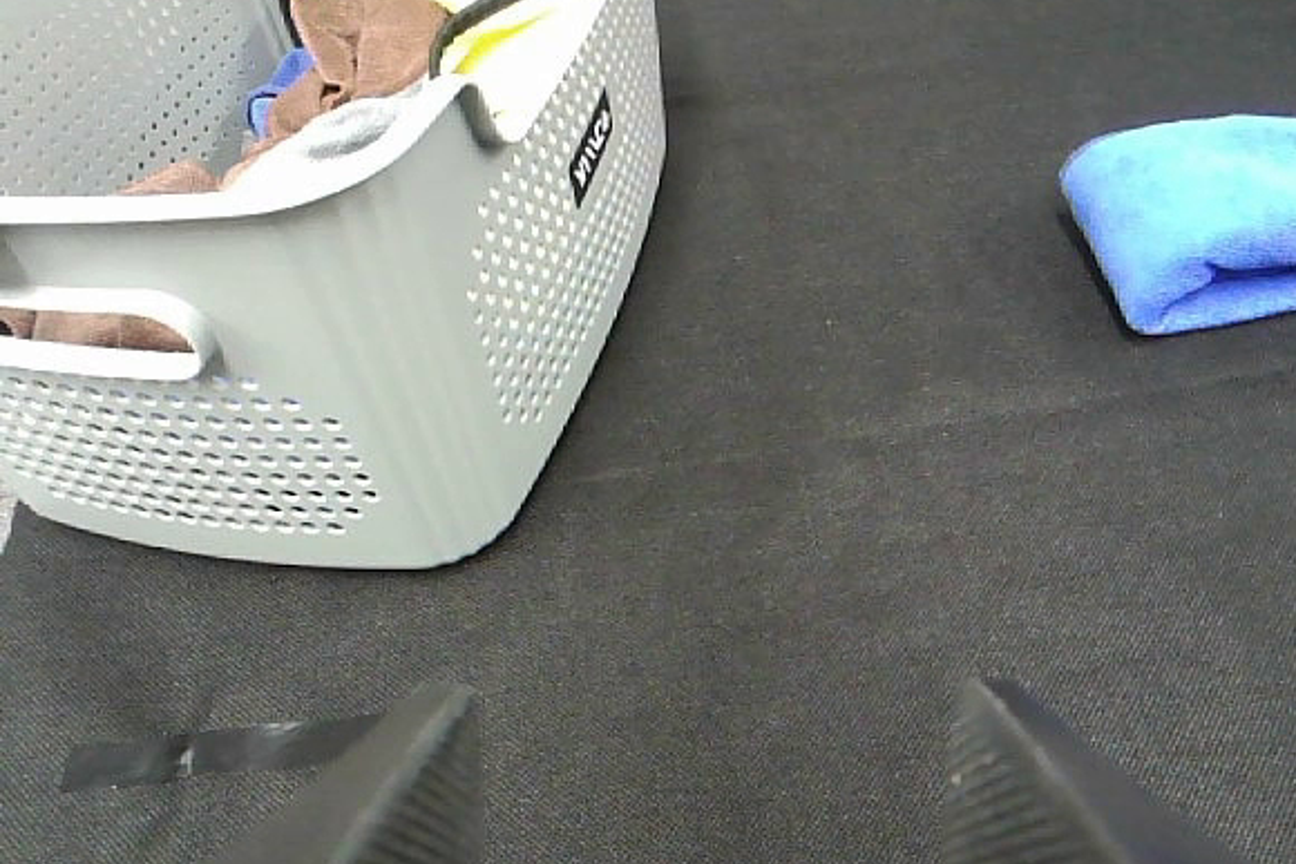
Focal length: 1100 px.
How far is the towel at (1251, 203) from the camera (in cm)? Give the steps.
Physical size: about 9.6 cm
Endpoints: (1239, 117), (1268, 316)
Apparent size = sqrt((1268 - 1239)^2 + (316 - 117)^2) = 201 px
Depth = focal length * physical size / apparent size = 1100 * 9.6 / 201 = 52.5 cm
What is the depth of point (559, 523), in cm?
46.7
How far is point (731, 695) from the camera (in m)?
0.405
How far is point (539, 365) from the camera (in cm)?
44.8
